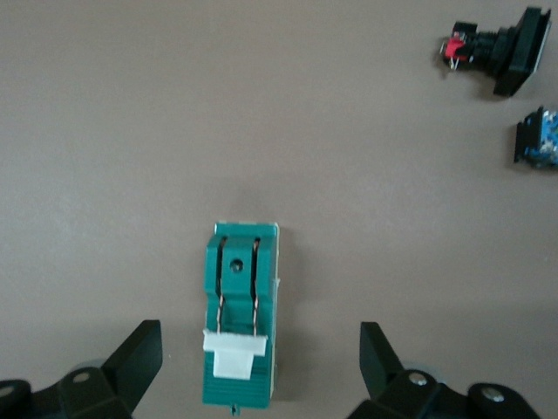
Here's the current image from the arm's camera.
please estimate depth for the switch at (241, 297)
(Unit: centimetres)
20.9 centimetres
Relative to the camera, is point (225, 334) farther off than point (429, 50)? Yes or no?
no
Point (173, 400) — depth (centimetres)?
24.5 centimetres
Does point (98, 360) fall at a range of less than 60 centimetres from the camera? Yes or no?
yes
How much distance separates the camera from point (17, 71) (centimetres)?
29.0 centimetres
